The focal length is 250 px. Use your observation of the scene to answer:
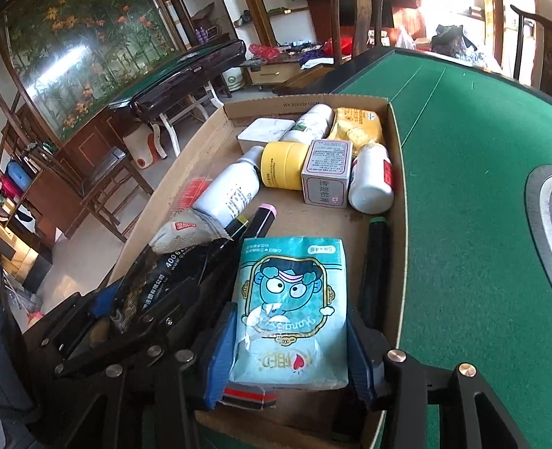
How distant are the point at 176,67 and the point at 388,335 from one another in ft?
5.723

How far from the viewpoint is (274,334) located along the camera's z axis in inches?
3.85

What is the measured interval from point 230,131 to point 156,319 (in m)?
0.257

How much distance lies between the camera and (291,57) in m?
1.979

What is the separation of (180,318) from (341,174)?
140mm

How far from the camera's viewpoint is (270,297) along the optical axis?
10.9 centimetres

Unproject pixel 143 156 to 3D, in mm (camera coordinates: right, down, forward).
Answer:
(-1260, -661, 2083)

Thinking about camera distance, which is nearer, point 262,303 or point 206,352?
point 206,352

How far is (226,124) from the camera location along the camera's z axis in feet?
0.988

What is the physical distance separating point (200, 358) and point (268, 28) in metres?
2.972

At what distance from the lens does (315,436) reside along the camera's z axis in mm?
101

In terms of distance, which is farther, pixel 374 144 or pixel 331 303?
pixel 374 144

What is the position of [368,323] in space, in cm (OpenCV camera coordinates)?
(5.3, 5.7, 12.9)

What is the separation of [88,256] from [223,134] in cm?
205.5

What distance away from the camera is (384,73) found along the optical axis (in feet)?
1.207

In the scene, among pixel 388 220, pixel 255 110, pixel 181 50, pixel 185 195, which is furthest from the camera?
pixel 181 50

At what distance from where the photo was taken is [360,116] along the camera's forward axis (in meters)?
0.225

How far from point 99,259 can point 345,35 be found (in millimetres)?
2822

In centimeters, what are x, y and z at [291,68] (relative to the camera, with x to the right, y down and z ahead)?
(12.6, -145.8, 199.6)

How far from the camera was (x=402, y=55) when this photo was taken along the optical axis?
0.429 m

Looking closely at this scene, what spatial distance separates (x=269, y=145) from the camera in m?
0.197

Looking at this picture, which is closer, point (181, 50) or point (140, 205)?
point (140, 205)

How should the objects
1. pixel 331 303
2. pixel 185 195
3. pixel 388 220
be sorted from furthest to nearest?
pixel 185 195 > pixel 388 220 > pixel 331 303
